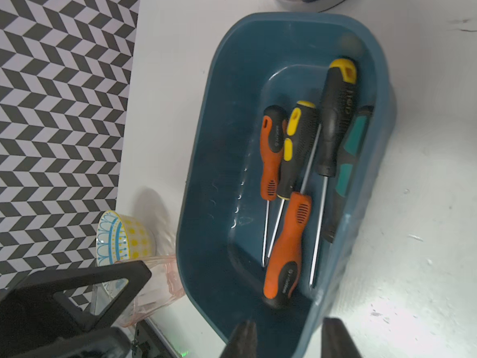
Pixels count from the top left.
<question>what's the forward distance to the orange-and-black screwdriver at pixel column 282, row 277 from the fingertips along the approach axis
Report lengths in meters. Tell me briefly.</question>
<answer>Estimated 0.114 m.</answer>
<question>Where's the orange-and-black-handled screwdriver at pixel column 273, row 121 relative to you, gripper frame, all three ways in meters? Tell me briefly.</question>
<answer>Go 0.002 m left, 0.017 m up and 0.179 m forward.</answer>
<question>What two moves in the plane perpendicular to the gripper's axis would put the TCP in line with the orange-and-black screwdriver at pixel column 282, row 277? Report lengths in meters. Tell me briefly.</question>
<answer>The gripper should go 0.005 m right and 0.095 m down.</answer>
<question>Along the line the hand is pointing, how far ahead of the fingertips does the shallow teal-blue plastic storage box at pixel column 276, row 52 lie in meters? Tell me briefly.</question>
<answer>The shallow teal-blue plastic storage box is 0.204 m ahead.</answer>
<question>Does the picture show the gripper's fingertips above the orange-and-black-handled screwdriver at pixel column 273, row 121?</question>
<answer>No.</answer>
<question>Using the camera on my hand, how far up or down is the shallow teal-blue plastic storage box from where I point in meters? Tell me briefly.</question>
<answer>Approximately 0.070 m up.</answer>
